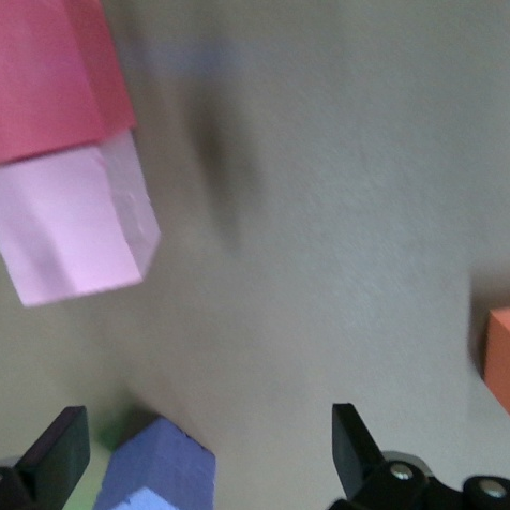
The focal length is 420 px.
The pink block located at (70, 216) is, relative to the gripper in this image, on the left.
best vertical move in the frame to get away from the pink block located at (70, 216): down
